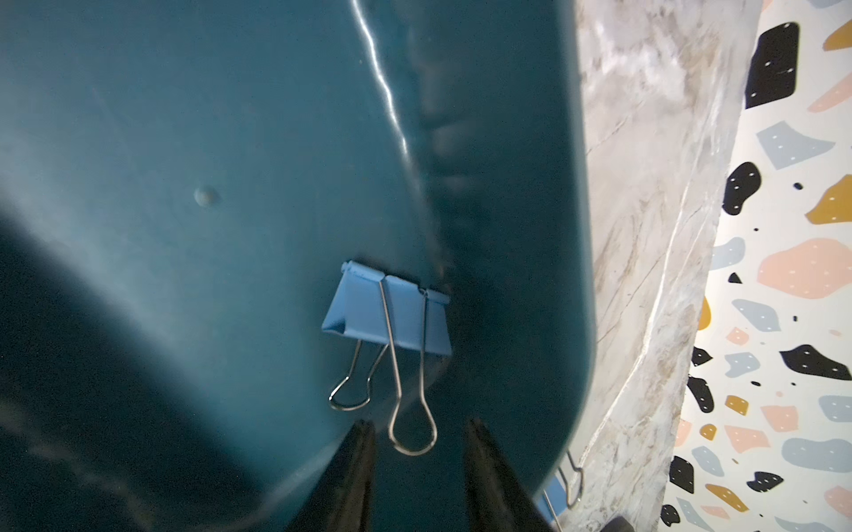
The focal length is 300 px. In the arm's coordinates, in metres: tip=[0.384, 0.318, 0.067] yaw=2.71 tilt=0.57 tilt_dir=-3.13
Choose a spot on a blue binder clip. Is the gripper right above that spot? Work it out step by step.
Blue binder clip: pixel (383, 311)
Where the gripper would land: (373, 366)
Error right in the picture ≈ 0.000 m
Error up in the picture ≈ 0.028 m
Picture right, in the arm's axes = (cos(yaw), sin(yaw)) = (cos(2.71), sin(2.71)) = (-0.908, 0.418)
Picture up, in the arm's axes = (-sin(yaw), cos(yaw)) = (-0.418, -0.908)
Move = error right · picture right + error up · picture up = 0.000 · (-0.908, 0.418) + 0.028 · (-0.418, -0.908) = (-0.012, -0.025) m
New position = tip + move = (0.384, 0.318) + (-0.012, -0.025) = (0.372, 0.293) m
Length of the move = √((-0.012)² + (-0.025)²) = 0.028 m
Lined up (within 0.02 m)? 0.028 ≥ 0.02, so no
